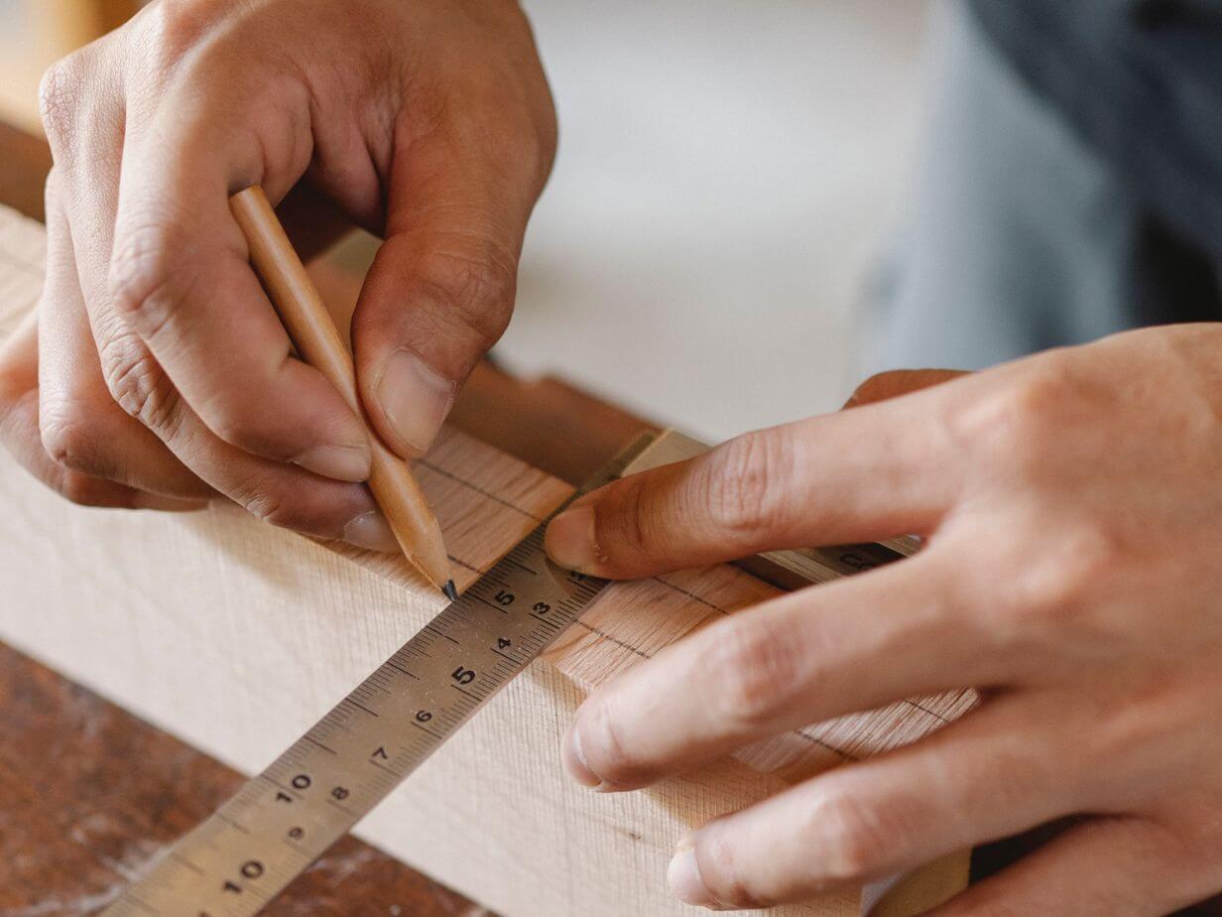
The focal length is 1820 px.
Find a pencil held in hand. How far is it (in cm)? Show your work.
Location: (342, 375)
Endpoints: (241, 193), (452, 596)
Size in the image = √((452 - 241)² + (596 - 193)²) = 455 px
Actual size ≈ 7.8 cm
Depth = focal length · actual size / size in the image = 1820 · 7.8 / 455 = 31.2 cm
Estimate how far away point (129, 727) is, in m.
0.394
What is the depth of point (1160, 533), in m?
0.279
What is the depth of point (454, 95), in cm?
35.0
